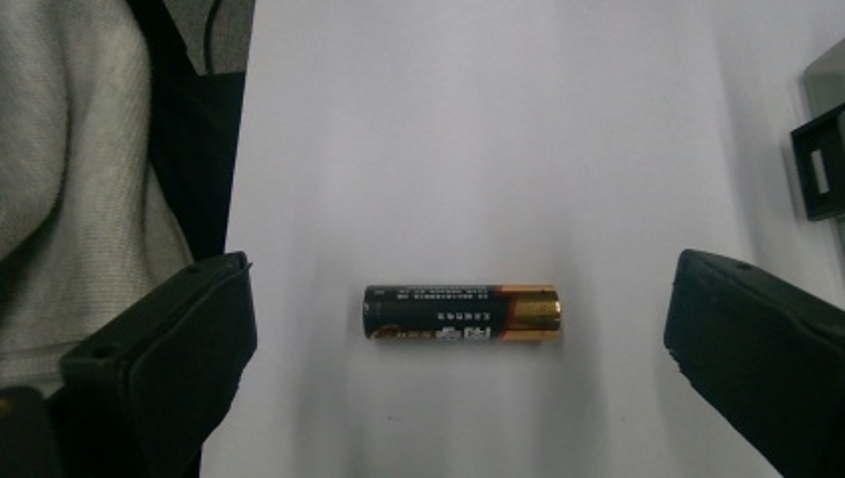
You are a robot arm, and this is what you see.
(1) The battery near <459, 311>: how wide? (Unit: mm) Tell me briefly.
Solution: 13 mm wide.
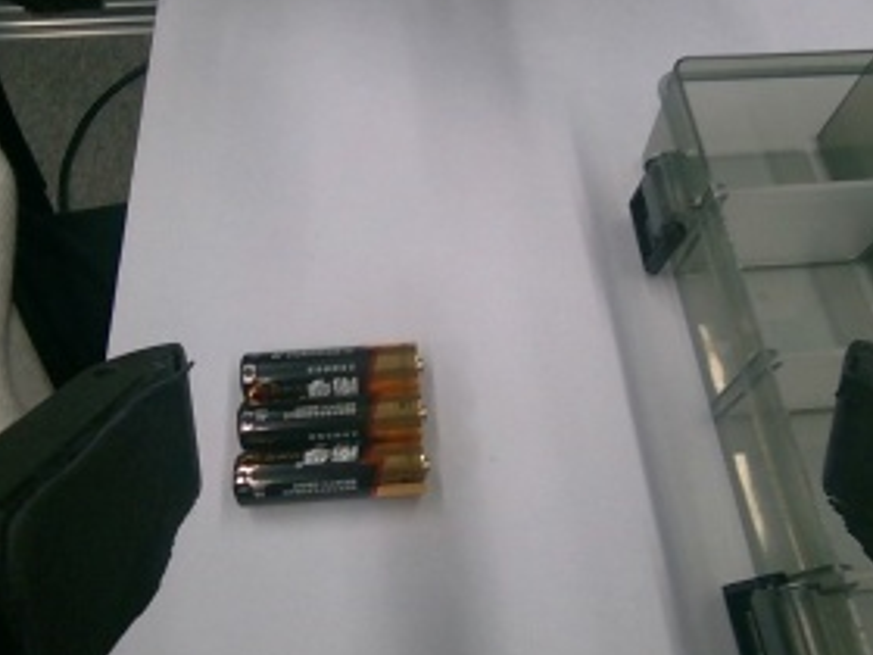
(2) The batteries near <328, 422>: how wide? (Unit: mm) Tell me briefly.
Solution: 49 mm wide.
